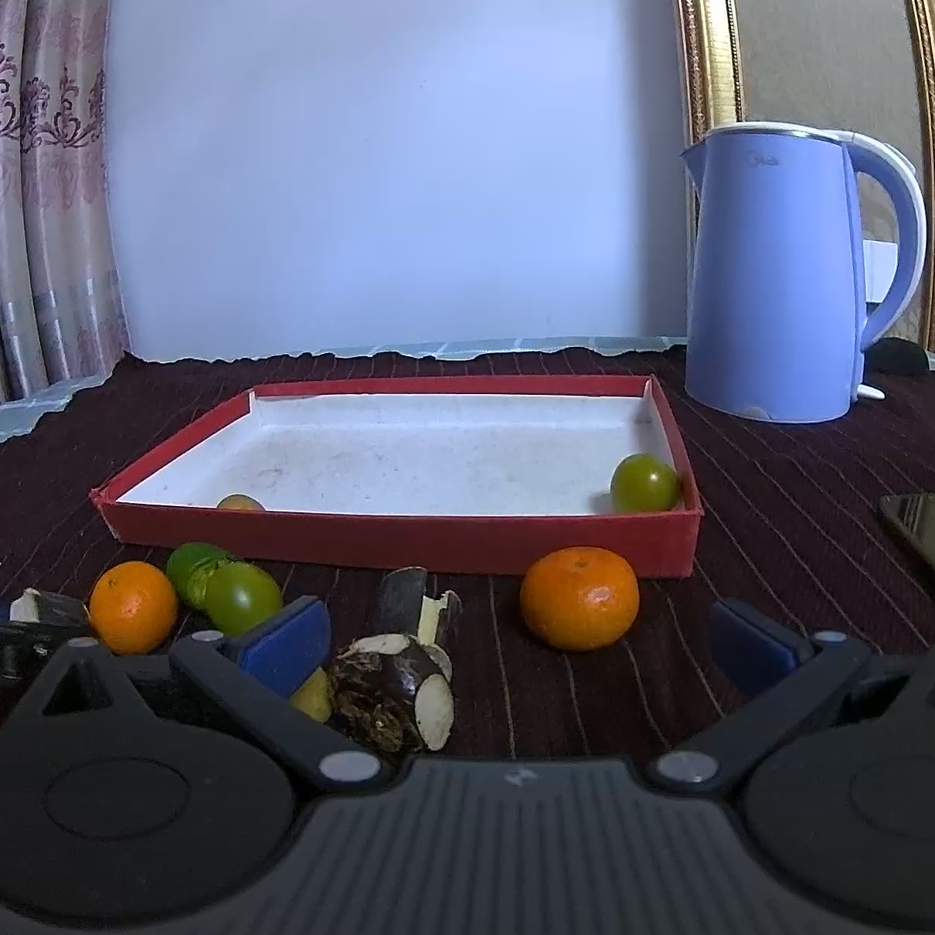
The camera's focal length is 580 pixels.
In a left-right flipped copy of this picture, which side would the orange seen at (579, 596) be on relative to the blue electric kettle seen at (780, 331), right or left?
Right
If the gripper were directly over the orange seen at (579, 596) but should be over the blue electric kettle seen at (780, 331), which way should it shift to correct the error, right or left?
Right
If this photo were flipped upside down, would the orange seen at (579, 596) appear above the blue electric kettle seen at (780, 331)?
Yes
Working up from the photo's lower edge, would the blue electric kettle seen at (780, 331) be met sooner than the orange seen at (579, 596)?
No
